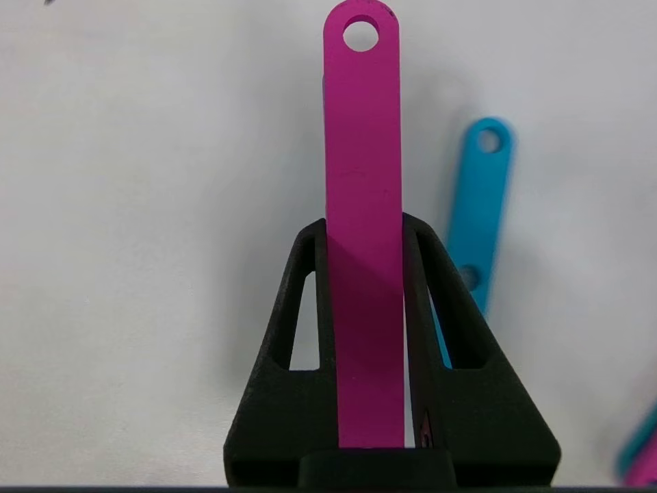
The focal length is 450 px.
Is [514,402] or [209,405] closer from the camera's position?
[514,402]

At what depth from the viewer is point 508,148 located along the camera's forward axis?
0.17 metres

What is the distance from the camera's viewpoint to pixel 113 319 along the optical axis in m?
0.16

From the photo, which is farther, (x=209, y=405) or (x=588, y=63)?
(x=588, y=63)

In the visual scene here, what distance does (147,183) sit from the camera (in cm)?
16.3

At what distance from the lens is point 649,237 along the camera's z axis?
0.591 feet

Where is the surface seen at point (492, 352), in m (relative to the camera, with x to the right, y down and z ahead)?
(0.032, 0.021, 0.087)

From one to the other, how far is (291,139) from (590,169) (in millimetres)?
121

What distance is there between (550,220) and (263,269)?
114 millimetres

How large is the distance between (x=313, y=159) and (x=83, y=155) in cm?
8.4

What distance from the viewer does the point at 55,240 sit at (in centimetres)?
15.8

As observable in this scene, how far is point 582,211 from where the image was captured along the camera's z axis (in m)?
0.18

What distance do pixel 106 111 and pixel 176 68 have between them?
0.03 m

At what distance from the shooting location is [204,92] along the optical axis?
16.7cm

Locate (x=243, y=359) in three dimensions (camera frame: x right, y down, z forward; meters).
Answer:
(-0.031, 0.041, 0.162)

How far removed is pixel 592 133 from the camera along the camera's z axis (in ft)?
0.59

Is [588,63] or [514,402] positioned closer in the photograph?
[514,402]

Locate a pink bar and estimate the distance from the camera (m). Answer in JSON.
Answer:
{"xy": [362, 205], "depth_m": 0.122}
